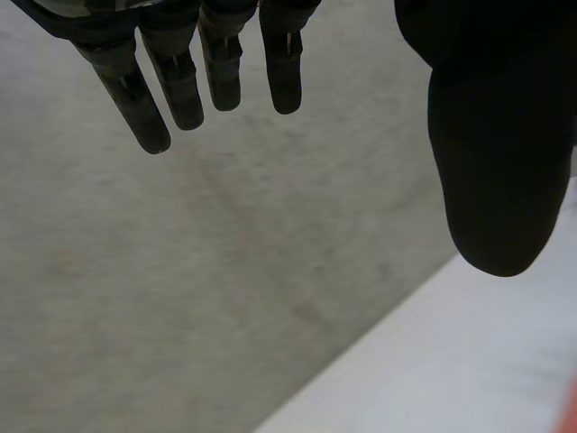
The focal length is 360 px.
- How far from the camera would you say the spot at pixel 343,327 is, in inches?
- Roughly 26.1 inches from the viewpoint.
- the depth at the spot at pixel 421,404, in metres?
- Maybe 0.391 metres.
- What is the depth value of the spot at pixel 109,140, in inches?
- Its depth is about 24.1 inches.
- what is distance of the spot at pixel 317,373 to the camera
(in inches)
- Close to 25.0 inches.
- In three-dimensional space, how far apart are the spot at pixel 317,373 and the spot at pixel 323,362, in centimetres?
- ~2.2 centimetres
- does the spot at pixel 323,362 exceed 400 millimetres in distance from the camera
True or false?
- true
